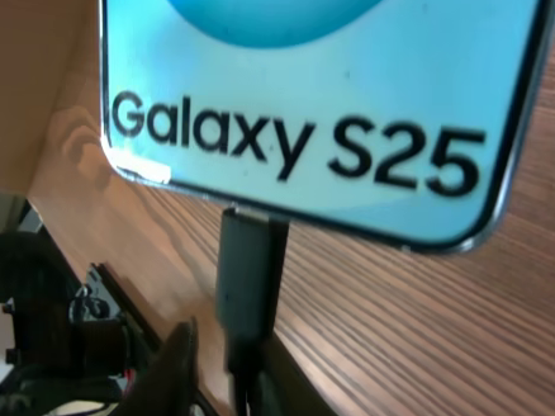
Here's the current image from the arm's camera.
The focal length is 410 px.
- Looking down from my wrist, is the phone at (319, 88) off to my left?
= No
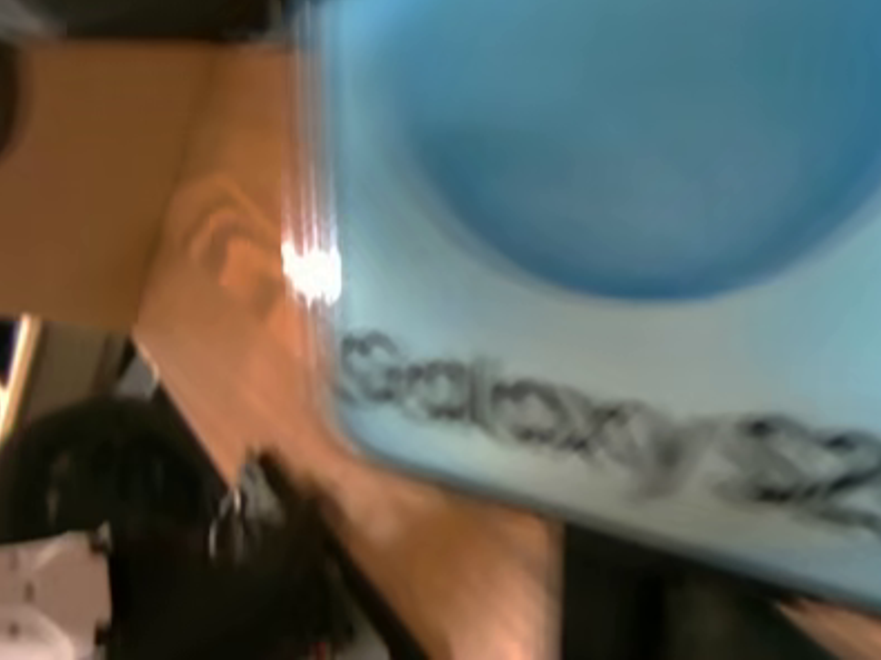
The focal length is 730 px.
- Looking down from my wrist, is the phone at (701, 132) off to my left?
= No
